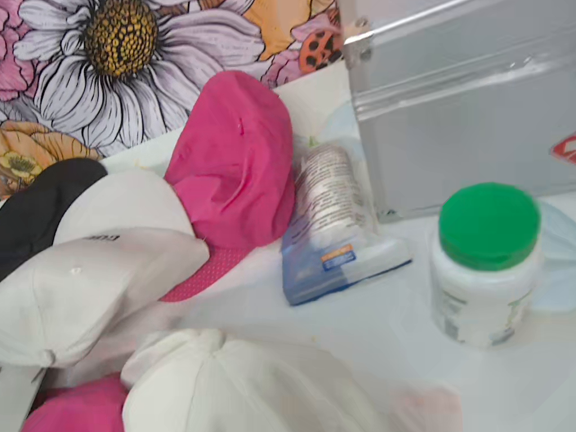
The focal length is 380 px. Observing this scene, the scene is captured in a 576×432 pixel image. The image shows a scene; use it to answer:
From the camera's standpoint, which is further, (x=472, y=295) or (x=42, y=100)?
(x=42, y=100)

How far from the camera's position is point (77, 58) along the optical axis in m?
0.429

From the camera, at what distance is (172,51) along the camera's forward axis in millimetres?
446

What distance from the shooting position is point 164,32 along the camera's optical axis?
0.427 meters

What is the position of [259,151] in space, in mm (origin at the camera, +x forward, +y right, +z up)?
(323, -27, 49)

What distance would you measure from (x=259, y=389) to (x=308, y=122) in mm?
311

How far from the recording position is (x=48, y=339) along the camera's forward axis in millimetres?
283

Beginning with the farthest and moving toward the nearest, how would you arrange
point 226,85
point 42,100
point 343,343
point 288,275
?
1. point 42,100
2. point 226,85
3. point 288,275
4. point 343,343

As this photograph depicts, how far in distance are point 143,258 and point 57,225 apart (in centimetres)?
15.7

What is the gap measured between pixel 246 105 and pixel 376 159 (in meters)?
0.126

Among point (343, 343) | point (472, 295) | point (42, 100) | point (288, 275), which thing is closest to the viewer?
point (472, 295)

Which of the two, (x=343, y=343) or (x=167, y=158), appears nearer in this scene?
(x=343, y=343)

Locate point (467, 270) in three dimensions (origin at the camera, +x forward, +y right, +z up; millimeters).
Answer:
(208, 86, -26)

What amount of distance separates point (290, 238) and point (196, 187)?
106 millimetres

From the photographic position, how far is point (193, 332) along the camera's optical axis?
19.1 centimetres

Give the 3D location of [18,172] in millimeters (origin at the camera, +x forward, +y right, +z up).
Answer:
(536, -427, 66)

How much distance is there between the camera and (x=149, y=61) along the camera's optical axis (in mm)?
447

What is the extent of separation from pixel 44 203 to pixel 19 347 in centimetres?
17.2

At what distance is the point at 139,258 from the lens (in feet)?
1.047

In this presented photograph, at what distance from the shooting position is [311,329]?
30.4 cm

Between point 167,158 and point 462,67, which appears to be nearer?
point 462,67

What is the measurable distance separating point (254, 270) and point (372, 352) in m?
0.122

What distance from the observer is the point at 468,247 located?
0.650ft
